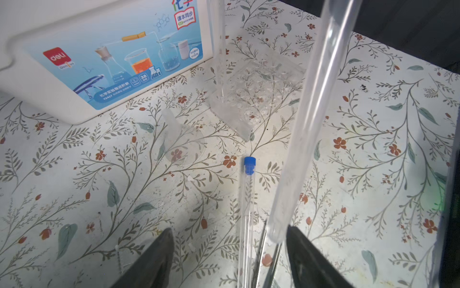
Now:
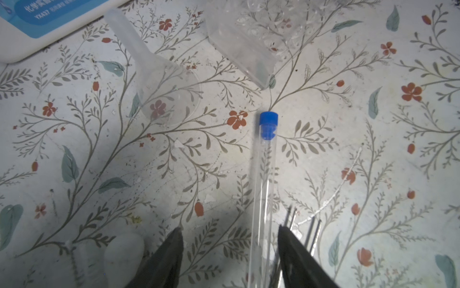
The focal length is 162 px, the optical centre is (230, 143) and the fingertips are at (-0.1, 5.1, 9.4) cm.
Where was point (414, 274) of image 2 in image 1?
[349, 265]
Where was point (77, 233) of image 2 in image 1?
[117, 243]
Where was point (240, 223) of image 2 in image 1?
[232, 233]
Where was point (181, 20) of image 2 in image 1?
[192, 96]
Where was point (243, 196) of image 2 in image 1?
[234, 214]
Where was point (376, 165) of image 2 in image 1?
[321, 190]
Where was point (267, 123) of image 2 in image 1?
[248, 164]
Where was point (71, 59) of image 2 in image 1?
[117, 121]
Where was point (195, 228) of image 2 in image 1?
[201, 237]
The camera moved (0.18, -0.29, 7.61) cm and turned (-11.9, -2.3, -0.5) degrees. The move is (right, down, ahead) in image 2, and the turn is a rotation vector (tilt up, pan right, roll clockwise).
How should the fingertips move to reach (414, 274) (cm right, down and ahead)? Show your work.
In image 1: (349, 265)
Lens distortion: small
Without the rotation = (349, 265) rotated by (11.9, 2.3, 0.5) degrees = (343, 222)
Disparity in x = 343 - 414 = -71 px
Pixels from centre = 343 - 230 = 113 px
Depth = (focal length × move right - pixels from centre × move ahead) / disparity = (162 × 0.18 - 113 × 7.61) / (-71) = (29.16 - 859.93) / (-71) = -830.77 / (-71) = 11.7 cm
Right of the camera ≈ 13.4 cm
Down from the camera ≈ 8.9 cm
From the fingertips = (right, down, depth) - fingertips = (13.4, 8.9, 11.7) - (-0.1, 5.1, 9.4) = (13.5, 3.8, 2.3) cm
Between the fingers? no
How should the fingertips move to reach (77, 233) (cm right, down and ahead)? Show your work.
In image 1: (117, 243)
Lens distortion: small
Without the rotation = (117, 243) rotated by (11.9, 2.3, 0.5) degrees = (136, 199)
Disparity in x = 136 - 77 = 59 px
Pixels from centre = 136 - 230 = -94 px
Depth = (focal length × move right - pixels from centre × move ahead) / disparity = (162 × 0.18 - (-94) × 7.61) / 59 = (29.16 - (-715.34)) / 59 = 744.5 / 59 = 12.6 cm
Right of the camera ≈ -11.9 cm
Down from the camera ≈ 6.5 cm
From the fingertips = (right, down, depth) - fingertips = (-11.9, 6.5, 12.6) - (-0.1, 5.1, 9.4) = (-11.8, 1.4, 3.2) cm
Between the fingers? no
